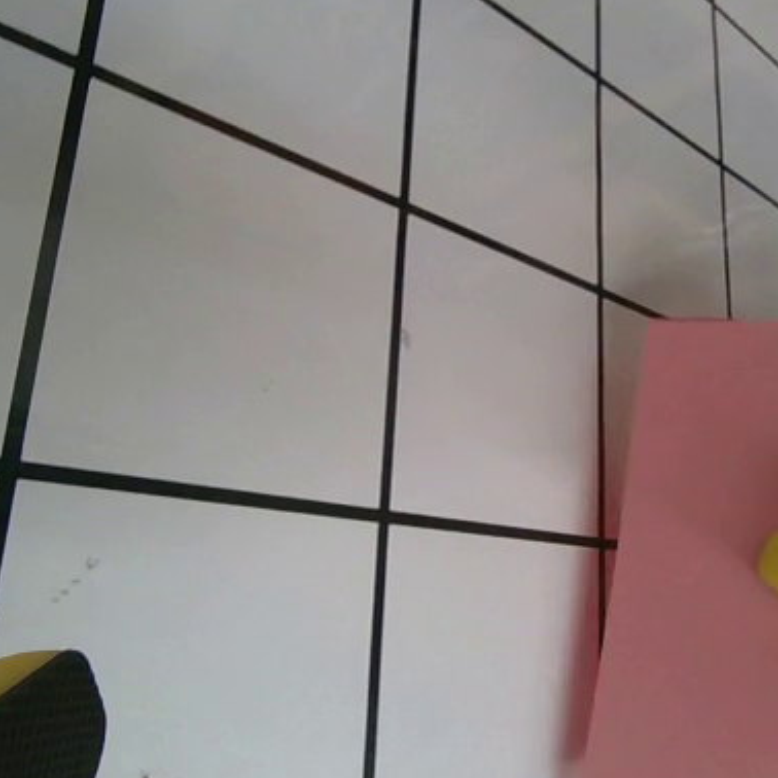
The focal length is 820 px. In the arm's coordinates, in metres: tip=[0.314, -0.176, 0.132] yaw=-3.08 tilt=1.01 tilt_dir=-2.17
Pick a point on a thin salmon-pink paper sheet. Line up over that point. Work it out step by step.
Thin salmon-pink paper sheet: pixel (733, 754)
Going straight down, the gripper lands at: (99, 655)
Offset right in the image ~ 0.169 m
Offset up in the image ~ -0.030 m
Image right, in the arm's axes = (cos(yaw), sin(yaw)) = (cos(-3.08), sin(-3.08)) = (-0.998, -0.062)
Image up, in the arm's axes = (-sin(yaw), cos(yaw)) = (0.062, -0.998)
Move = offset right * image right + offset up * image up = 0.169 * (-0.998, -0.062) + (-0.030) * (0.062, -0.998) = (-0.171, 0.019) m
New position = tip + move = (0.314, -0.176) + (-0.171, 0.019) = (0.143, -0.157) m
Length of the move = sqrt((-0.171)**2 + 0.019**2) = 0.172 m
Already lined up (within 0.02 m)? 0.172 >= 0.02, so no
